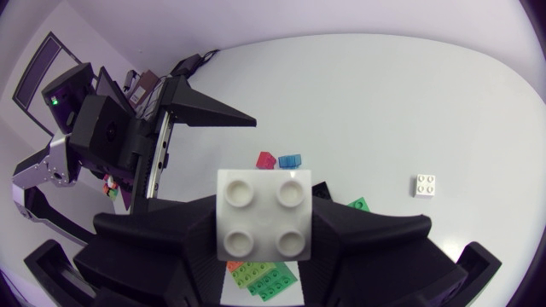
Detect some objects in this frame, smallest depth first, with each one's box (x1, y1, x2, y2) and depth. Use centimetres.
1. lime green toy brick: [348, 197, 369, 211]; 17.2 cm
2. lime green toy brick: [248, 263, 297, 301]; 23.0 cm
3. lime green toy brick: [231, 262, 276, 288]; 23.1 cm
4. green toy brick: [248, 263, 288, 295]; 23.1 cm
5. green toy brick: [258, 268, 297, 302]; 23.3 cm
6. red toy brick: [226, 261, 244, 273]; 24.6 cm
7. blue translucent toy brick: [278, 154, 301, 169]; 33.3 cm
8. red toy brick: [256, 152, 276, 169]; 36.1 cm
9. cardboard box: [127, 70, 159, 109]; 189.6 cm

